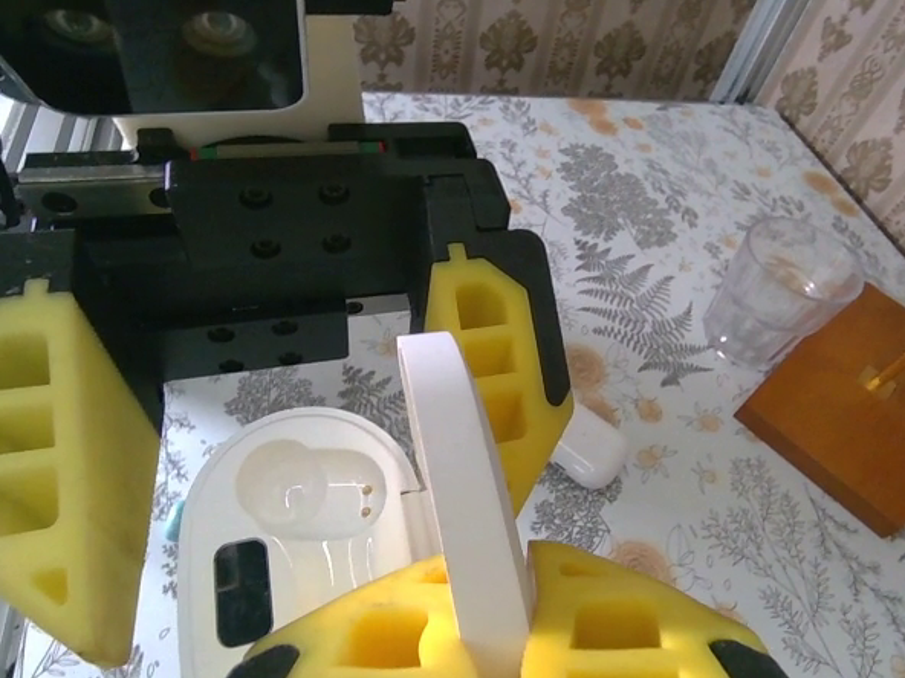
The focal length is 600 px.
Give me the fingertip distance to the earbud at column 589, row 448. [centimetres] A rough figure will do.
=> 28 centimeters
Give me the fingertip distance to the wooden block at column 856, row 425. [centimetres] A rough figure will do.
=> 41 centimeters
